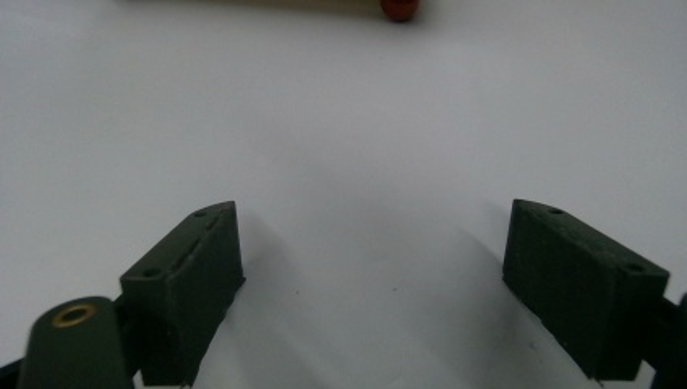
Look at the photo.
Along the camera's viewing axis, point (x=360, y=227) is 4.1 in out.
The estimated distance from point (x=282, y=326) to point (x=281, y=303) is 0.2 in.
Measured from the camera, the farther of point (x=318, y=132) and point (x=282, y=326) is point (x=318, y=132).
